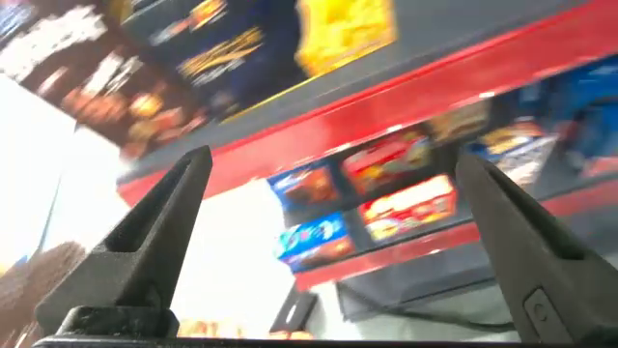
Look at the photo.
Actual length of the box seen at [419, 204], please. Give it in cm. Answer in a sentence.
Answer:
Measured along its longest side, the box seen at [419, 204] is about 14.4 centimeters.
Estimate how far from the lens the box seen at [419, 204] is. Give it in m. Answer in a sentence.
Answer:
The box seen at [419, 204] sits 0.501 meters from the camera.
